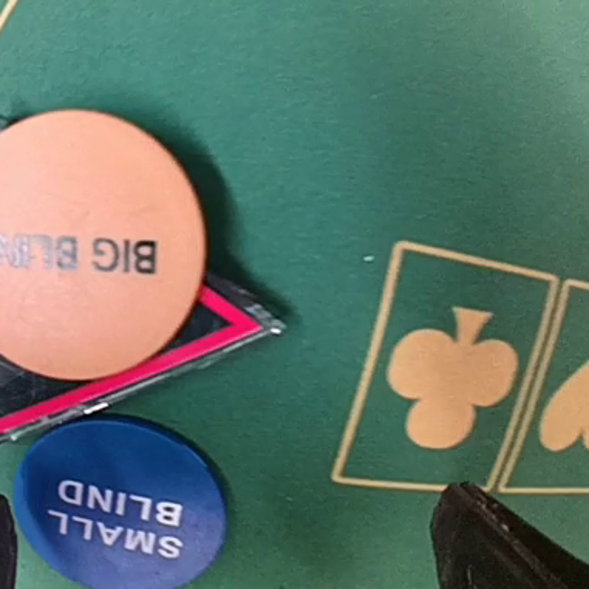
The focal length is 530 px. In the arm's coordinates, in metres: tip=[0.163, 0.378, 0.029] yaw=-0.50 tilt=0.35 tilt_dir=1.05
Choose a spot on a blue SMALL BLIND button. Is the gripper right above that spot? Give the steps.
Blue SMALL BLIND button: pixel (121, 503)
Where the gripper would land: (225, 496)
Offset right in the picture ≈ -0.022 m
Offset up in the picture ≈ -0.001 m
Picture right, in the arm's axes = (cos(yaw), sin(yaw)) = (cos(-0.50), sin(-0.50)) = (0.878, -0.479)
Picture up, in the arm's axes = (-sin(yaw), cos(yaw)) = (0.479, 0.878)
Move = offset right × picture right + offset up × picture up = -0.022 × (0.878, -0.479) + (-0.001) × (0.479, 0.878) = (-0.020, 0.010) m
New position = tip + move = (0.163, 0.378) + (-0.020, 0.010) = (0.143, 0.388) m
Length of the move = √((-0.020)² + 0.010²) = 0.022 m
Lined up (within 0.02 m)? 0.022 ≥ 0.02, so no
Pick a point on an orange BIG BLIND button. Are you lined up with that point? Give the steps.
Orange BIG BLIND button: pixel (76, 245)
Where the gripper would land: (225, 496)
Offset right in the picture ≈ -0.024 m
Offset up in the picture ≈ 0.055 m
Picture right, in the arm's axes = (cos(yaw), sin(yaw)) = (cos(-0.50), sin(-0.50)) = (0.878, -0.479)
Picture up, in the arm's axes = (-sin(yaw), cos(yaw)) = (0.479, 0.878)
Move = offset right × picture right + offset up × picture up = -0.024 × (0.878, -0.479) + 0.055 × (0.479, 0.878) = (0.005, 0.060) m
New position = tip + move = (0.163, 0.378) + (0.005, 0.060) = (0.168, 0.438) m
Length of the move = √(0.005² + 0.060²) = 0.060 m
Lined up (within 0.02 m)? 0.060 ≥ 0.02, so no
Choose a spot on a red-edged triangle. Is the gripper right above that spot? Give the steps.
Red-edged triangle: pixel (207, 330)
Where the gripper would land: (225, 496)
Offset right in the picture ≈ -0.002 m
Offset up in the picture ≈ 0.040 m
Picture right, in the arm's axes = (cos(yaw), sin(yaw)) = (cos(-0.50), sin(-0.50)) = (0.878, -0.479)
Picture up, in the arm's axes = (-sin(yaw), cos(yaw)) = (0.479, 0.878)
Move = offset right × picture right + offset up × picture up = -0.002 × (0.878, -0.479) + 0.040 × (0.479, 0.878) = (0.017, 0.036) m
New position = tip + move = (0.163, 0.378) + (0.017, 0.036) = (0.180, 0.414) m
Length of the move = √(0.017² + 0.036²) = 0.040 m
Lined up (within 0.02 m)? 0.040 ≥ 0.02, so no
